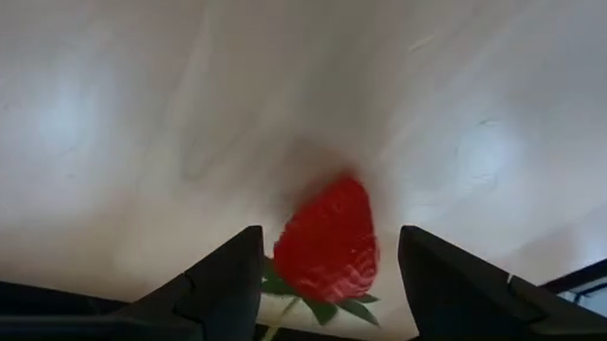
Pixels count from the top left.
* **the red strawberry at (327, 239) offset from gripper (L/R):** Right 0.2 centimeters
